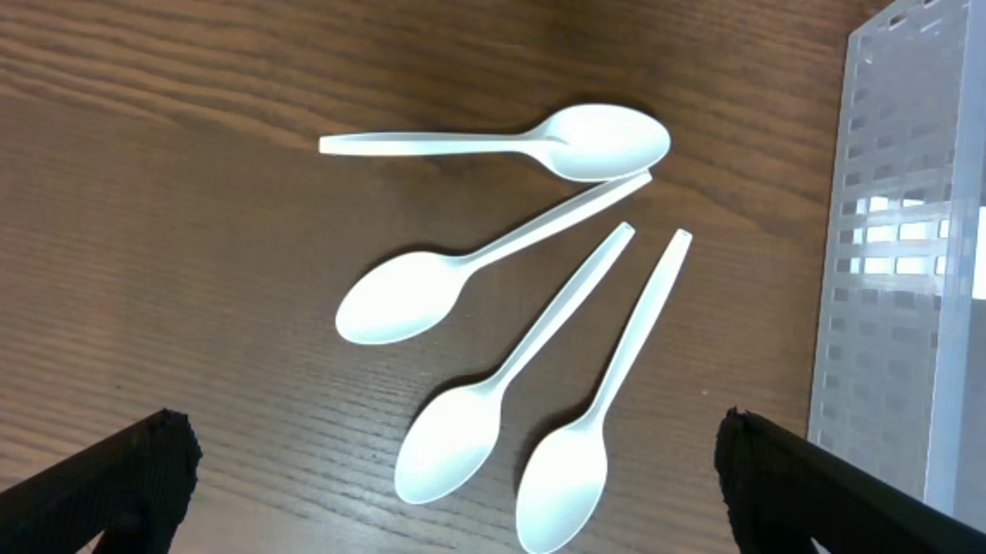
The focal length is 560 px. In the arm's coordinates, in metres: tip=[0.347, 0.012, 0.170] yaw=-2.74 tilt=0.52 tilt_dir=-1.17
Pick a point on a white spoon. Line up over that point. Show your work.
White spoon: at (401, 298)
Where the gripper would land: (448, 335)
Gap right in the picture ≈ -0.022 m
Gap up in the picture ≈ 0.019 m
Picture right, in the arm's axes = (cos(yaw), sin(yaw)) = (cos(-2.74), sin(-2.74)) = (-0.920, -0.391)
Picture up, in the arm's axes = (-sin(yaw), cos(yaw)) = (0.391, -0.920)
Move = gap right × picture right + gap up × picture up = -0.022 × (-0.920, -0.391) + 0.019 × (0.391, -0.920) = (0.028, -0.009) m
Goal = tip + move = (0.347, 0.012) + (0.028, -0.009) = (0.375, 0.003) m
Length of the move = √(0.028² + (-0.009)²) = 0.029 m
Already lined up (within 0.02 m)? 0.029 ≥ 0.02, so no
